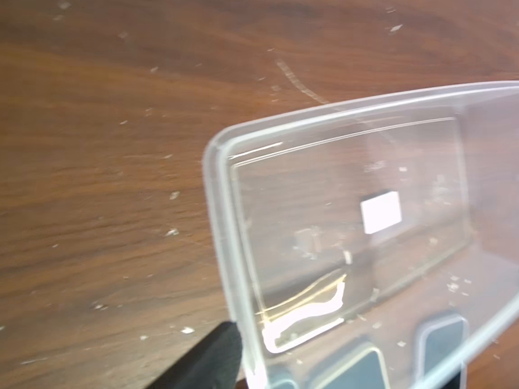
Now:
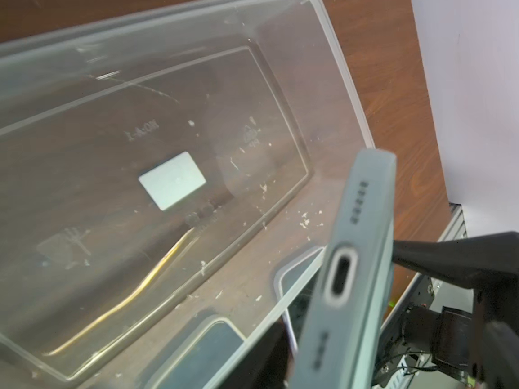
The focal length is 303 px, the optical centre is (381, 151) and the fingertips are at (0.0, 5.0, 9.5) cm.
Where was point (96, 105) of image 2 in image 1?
[355, 140]
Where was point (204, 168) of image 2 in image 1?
[402, 209]
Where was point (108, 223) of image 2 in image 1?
[335, 230]
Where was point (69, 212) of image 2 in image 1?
[318, 213]
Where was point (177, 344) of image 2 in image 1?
[340, 355]
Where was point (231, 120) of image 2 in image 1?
[427, 174]
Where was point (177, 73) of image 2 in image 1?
[406, 128]
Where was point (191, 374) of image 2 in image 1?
out of view
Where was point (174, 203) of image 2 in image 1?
[375, 231]
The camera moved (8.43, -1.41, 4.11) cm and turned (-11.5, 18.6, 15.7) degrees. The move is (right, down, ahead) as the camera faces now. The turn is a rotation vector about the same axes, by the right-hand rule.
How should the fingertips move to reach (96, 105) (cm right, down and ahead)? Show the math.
In image 1: (355, 140)
Lens distortion: small
With the camera's turn undone = (355, 140) rotated by (11.5, -18.6, -15.7) degrees = (237, 97)
Parallax in x = 237 - 96 = 141 px
Pixels from centre = 237 - 381 = -144 px
Depth = (focal length · move right - pixels from centre · move ahead) / parallax = (303 · 8.43 - (-144) · 4.11) / 141 = (2554.29 - (-591.84)) / 141 = 3146.13 / 141 = 22.3 cm
Right of the camera ≈ -21.1 cm
Down from the camera ≈ -3.3 cm
From the fingertips = (right, down, depth) - fingertips = (-21.1, -3.3, 22.3) - (0.0, 5.0, 9.5) = (-21.1, -8.3, 12.8) cm
Between the fingers? no
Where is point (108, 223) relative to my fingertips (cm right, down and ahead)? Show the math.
In image 1: (335, 230)
Lens distortion: small
With the camera's turn undone = (335, 230) rotated by (11.5, -18.6, -15.7) degrees = (247, 196)
Parallax in x = 247 - 108 = 139 px
Pixels from centre = 247 - 381 = -134 px
Depth = (focal length · move right - pixels from centre · move ahead) / parallax = (303 · 8.43 - (-134) · 4.11) / 139 = (2554.29 - (-550.74)) / 139 = 3105.03 / 139 = 22.3 cm
Right of the camera ≈ -20.2 cm
Down from the camera ≈ 4.9 cm
From the fingertips = (right, down, depth) - fingertips = (-20.2, 4.9, 22.3) - (0.0, 5.0, 9.5) = (-20.2, -0.1, 12.8) cm
Between the fingers? no
